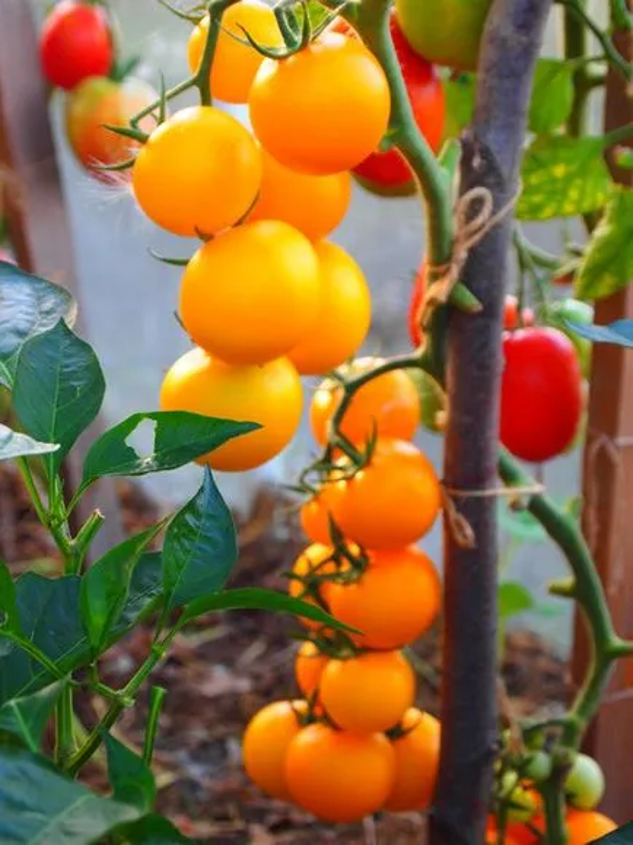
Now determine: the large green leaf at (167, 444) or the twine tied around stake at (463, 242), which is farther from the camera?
The twine tied around stake
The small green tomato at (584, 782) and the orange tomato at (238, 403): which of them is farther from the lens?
The small green tomato
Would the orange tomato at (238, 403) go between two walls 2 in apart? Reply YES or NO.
YES
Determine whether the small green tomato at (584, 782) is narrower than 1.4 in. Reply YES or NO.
YES
